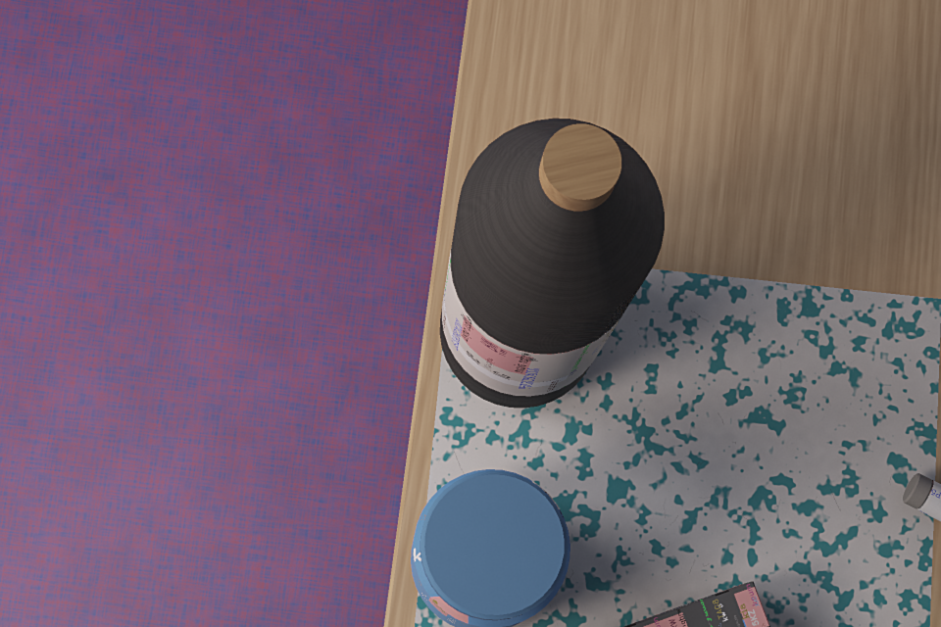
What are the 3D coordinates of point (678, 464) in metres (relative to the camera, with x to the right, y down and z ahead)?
(0.114, 0.083, 0.944)

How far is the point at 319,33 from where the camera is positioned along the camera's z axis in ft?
5.389

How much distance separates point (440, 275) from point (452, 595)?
0.686ft

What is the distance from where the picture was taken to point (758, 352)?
95.9cm

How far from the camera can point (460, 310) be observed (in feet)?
2.659

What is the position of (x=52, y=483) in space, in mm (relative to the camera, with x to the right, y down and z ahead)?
(-373, 152, 1539)

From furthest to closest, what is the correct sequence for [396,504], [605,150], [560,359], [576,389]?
1. [396,504]
2. [576,389]
3. [560,359]
4. [605,150]

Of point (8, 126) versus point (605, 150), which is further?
point (8, 126)

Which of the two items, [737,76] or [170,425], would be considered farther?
[170,425]

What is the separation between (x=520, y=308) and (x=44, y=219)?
0.968 meters

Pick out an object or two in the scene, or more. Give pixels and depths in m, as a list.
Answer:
- jar (489,550): 0.825 m

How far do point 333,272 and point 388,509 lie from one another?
22.5 centimetres

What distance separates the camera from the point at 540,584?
2.700ft

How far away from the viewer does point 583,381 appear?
3.120 feet

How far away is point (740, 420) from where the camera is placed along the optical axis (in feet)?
3.119

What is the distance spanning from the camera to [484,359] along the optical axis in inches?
33.35

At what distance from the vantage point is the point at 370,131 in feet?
5.329

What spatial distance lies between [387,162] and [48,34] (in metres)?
0.343
